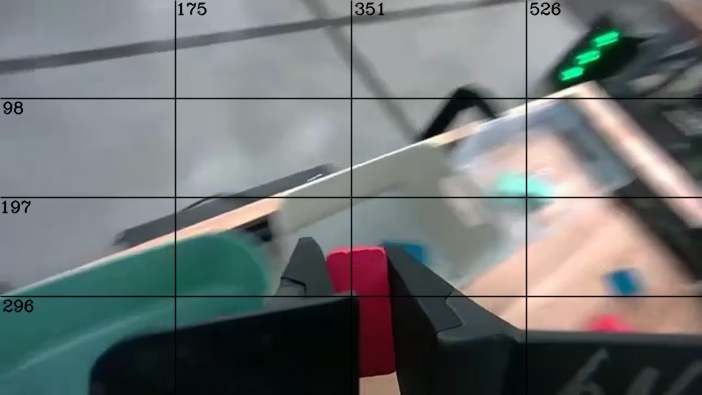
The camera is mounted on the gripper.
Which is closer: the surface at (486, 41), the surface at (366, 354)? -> surface at (366, 354)
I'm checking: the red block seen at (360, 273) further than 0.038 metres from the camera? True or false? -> True.
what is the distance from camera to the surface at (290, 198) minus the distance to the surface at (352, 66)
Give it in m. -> -1.5
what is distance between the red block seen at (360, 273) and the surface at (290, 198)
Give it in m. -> 0.2
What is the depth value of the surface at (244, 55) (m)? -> 1.6
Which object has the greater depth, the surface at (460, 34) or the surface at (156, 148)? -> surface at (460, 34)
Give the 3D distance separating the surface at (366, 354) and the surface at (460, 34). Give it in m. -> 2.5
